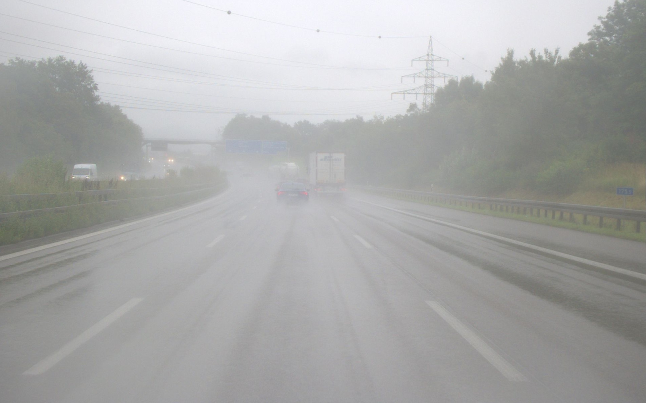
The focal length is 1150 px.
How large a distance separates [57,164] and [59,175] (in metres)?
0.79

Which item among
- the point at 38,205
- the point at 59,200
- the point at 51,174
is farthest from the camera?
the point at 51,174

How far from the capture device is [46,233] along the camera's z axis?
29.2 metres

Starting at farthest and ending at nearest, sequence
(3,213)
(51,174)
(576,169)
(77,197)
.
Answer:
(576,169), (51,174), (77,197), (3,213)

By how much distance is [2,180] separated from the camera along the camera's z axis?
106ft

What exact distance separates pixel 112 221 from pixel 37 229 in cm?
1062

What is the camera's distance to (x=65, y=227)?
104ft

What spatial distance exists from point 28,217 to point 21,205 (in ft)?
3.25

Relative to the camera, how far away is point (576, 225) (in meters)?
38.0

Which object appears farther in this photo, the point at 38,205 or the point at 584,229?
the point at 584,229

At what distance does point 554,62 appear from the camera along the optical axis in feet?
249

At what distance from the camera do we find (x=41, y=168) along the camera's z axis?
40943 mm

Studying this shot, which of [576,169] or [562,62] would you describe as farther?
[562,62]

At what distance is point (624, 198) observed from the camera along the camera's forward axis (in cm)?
3713

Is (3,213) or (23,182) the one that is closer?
(3,213)

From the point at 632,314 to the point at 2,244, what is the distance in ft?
68.2

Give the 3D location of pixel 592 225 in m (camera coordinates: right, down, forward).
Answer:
(8.73, 0.88, 37.05)

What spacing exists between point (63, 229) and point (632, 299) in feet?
59.2

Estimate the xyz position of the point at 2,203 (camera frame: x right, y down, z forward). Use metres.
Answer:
(-7.41, 0.14, 26.88)

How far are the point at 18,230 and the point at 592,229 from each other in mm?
17951

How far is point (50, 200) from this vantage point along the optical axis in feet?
105

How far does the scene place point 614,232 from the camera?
33.4 m

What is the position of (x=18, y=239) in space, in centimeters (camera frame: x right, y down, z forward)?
(-691, 95, 2633)
